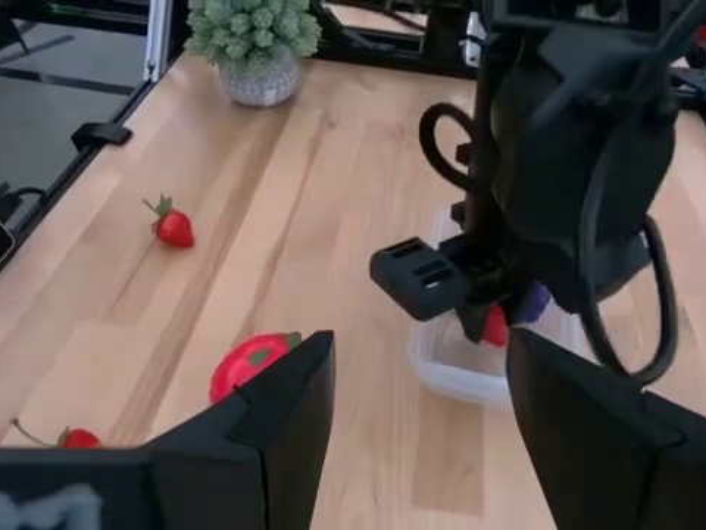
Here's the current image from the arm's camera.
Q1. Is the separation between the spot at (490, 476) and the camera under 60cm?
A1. yes

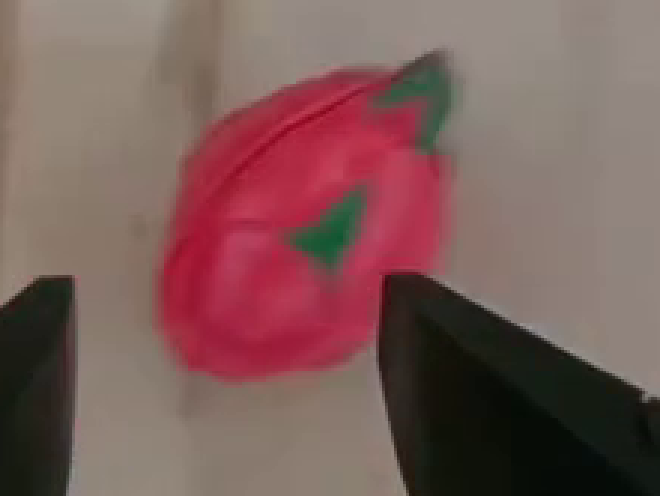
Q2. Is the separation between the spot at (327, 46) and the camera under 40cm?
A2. yes

